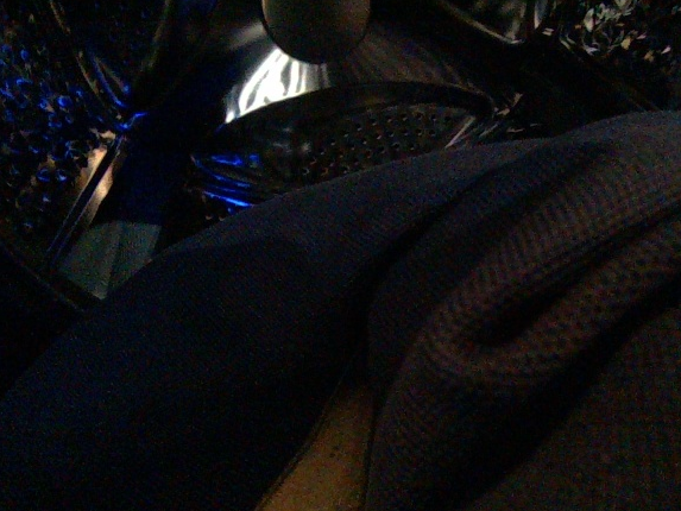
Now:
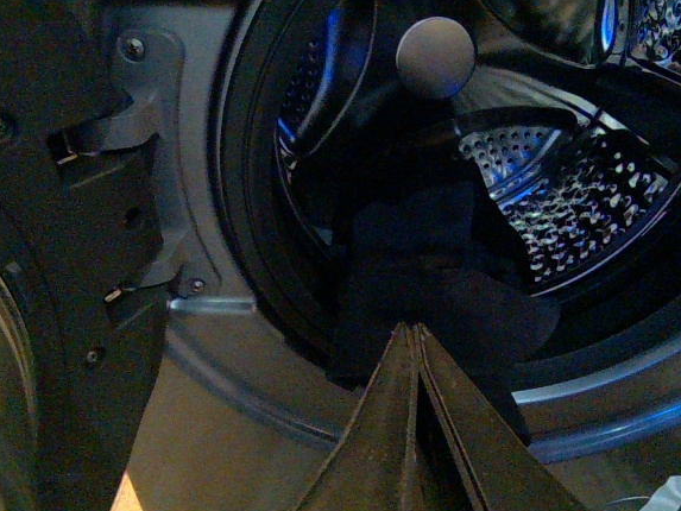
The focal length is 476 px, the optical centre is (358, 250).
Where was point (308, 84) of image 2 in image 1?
[144, 13]
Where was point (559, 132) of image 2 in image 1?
[471, 119]
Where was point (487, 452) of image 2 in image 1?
on the gripper
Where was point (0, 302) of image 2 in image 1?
out of view
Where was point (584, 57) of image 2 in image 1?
[510, 30]
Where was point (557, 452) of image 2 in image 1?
out of view
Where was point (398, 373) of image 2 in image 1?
on the gripper
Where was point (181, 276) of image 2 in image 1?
out of view
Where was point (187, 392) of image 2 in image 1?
out of view
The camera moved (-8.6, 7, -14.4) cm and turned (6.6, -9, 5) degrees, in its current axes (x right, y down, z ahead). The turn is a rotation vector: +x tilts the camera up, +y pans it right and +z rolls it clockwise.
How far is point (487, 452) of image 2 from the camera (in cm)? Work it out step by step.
Same point in image 1: it moves with the camera, so can't triangulate
Depth ≈ 6.5 cm
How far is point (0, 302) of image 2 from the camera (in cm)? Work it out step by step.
Same point in image 1: out of view, so can't triangulate
Depth ≈ 17.6 cm
